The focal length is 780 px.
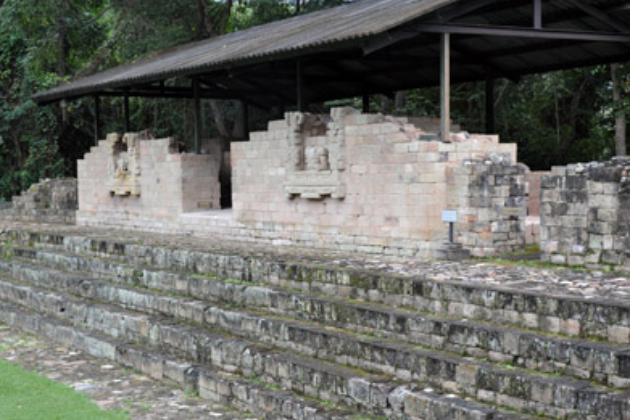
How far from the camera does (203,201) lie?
15.0 m

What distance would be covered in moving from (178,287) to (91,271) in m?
2.63

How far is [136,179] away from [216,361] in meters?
8.89

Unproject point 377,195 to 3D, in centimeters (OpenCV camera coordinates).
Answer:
(82, -19, 1026)

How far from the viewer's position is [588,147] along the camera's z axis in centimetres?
2002

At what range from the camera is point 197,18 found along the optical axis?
2304 cm

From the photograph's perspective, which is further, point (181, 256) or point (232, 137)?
point (232, 137)

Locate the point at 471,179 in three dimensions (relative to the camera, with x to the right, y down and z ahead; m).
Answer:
(1.84, -0.36, 9.24)

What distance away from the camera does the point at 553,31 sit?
10.7 meters

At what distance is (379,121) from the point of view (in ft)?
33.6

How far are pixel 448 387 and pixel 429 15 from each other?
214 inches

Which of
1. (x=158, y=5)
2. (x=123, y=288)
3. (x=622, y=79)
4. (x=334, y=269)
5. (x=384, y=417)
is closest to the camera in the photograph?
(x=384, y=417)

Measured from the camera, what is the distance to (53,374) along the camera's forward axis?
28.2 ft

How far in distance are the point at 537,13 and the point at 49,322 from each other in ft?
25.3

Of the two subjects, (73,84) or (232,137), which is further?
(232,137)

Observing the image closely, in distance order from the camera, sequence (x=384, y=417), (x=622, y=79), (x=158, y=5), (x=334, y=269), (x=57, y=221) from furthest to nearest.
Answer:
(x=158, y=5) > (x=57, y=221) > (x=622, y=79) > (x=334, y=269) > (x=384, y=417)

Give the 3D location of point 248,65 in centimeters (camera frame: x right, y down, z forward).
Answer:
(-107, -235, 1262)

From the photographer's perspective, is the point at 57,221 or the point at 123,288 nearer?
the point at 123,288

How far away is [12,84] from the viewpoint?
26072mm

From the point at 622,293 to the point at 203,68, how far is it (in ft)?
27.7

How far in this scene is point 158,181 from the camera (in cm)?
1532

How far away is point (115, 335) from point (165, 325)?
124 centimetres

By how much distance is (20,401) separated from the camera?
24.1 ft
